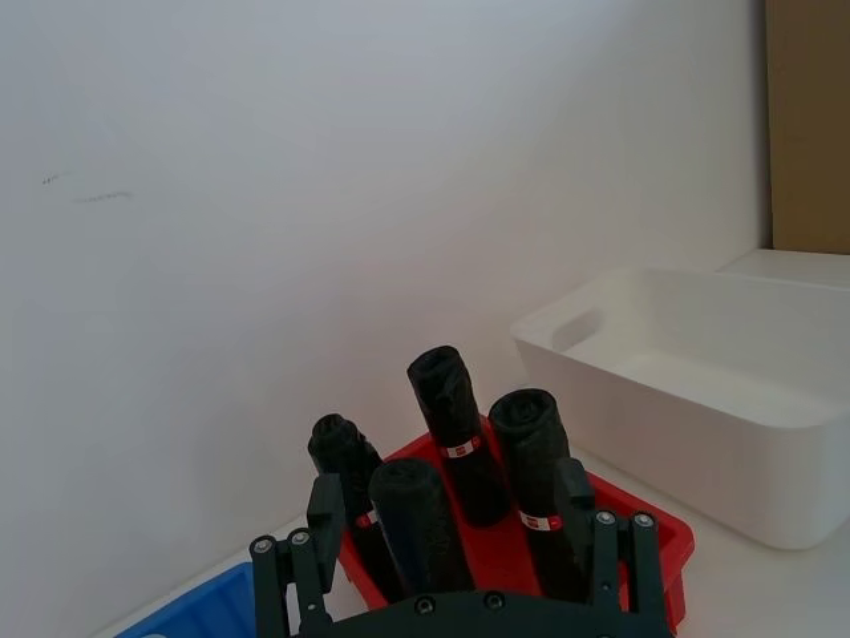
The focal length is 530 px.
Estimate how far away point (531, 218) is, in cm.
61.8
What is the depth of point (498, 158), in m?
0.583
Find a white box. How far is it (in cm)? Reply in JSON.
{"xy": [704, 382], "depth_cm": 54.6}
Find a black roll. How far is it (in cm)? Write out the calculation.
Pixel: (438, 375)
Edge pixels: (438, 445), (481, 429)
Apparent size = sqrt((481 - 438)**2 + (445 - 429)**2) = 46 px
Real size ~ 3.7 cm
Depth = focal length * real size / apparent size = 530 * 3.7 / 46 = 42.6 cm
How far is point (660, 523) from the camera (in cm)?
32.3
